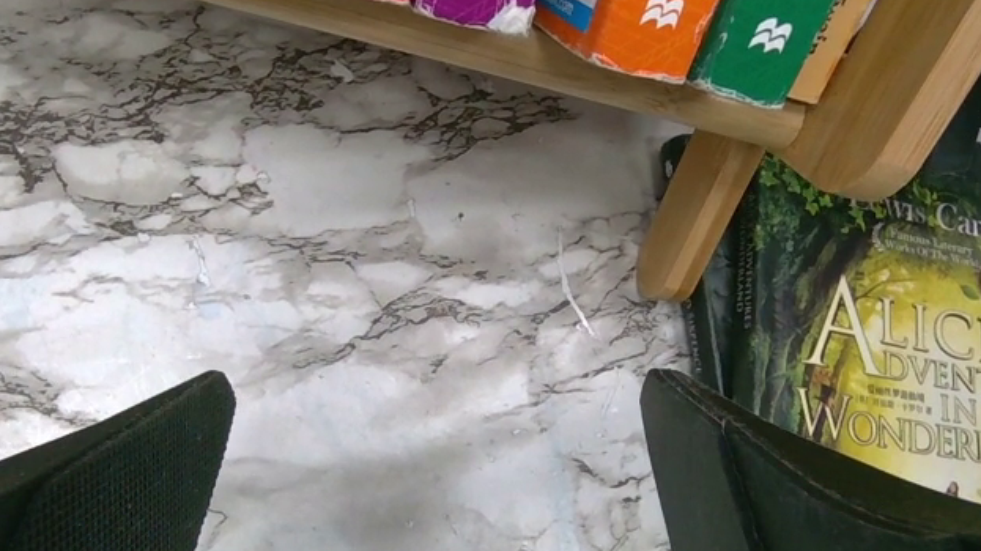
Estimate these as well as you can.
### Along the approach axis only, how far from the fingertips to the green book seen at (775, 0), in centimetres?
~5.1 centimetres

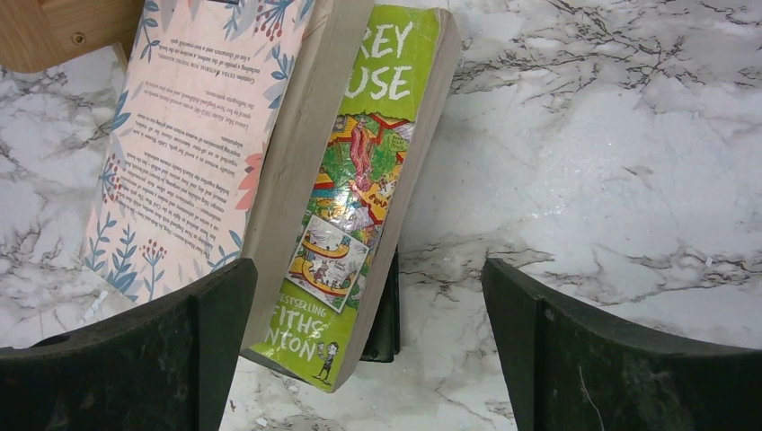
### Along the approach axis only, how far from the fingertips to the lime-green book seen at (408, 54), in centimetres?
~9.9 centimetres

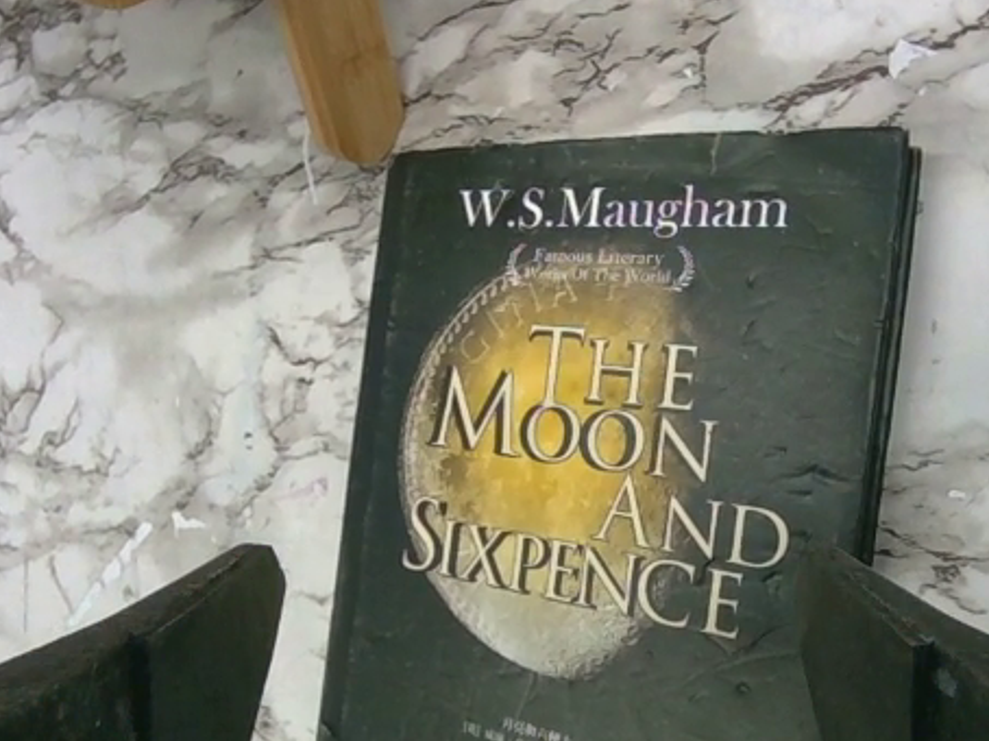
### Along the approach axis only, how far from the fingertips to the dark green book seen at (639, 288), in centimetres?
~10.1 centimetres

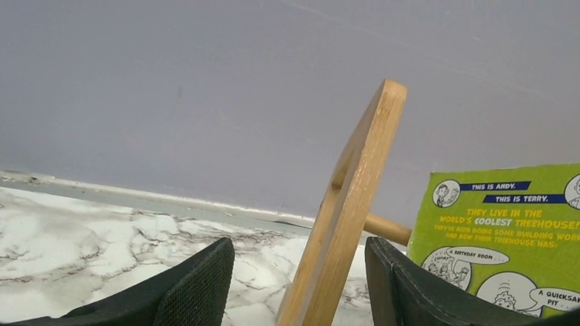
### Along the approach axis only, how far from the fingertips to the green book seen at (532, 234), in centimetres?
~3.2 centimetres

